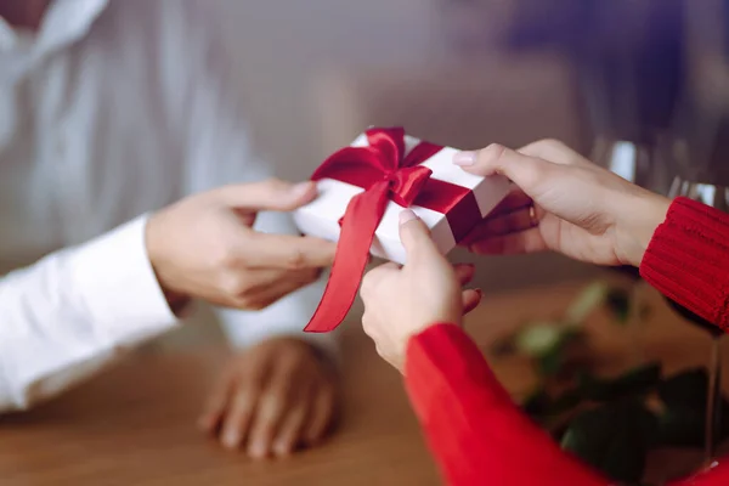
Tell which is farther away: the ribbon tail at <350, 258> or point <41, 67>.
Answer: point <41, 67>
Is point <438, 222> nearer to the point the photo was taken from than point <130, 410>?
Answer: yes
Give me the range from the camera to the white gift box at <389, 224>. Give it in centimetres. A rough figure will do. Number only.
Answer: 58
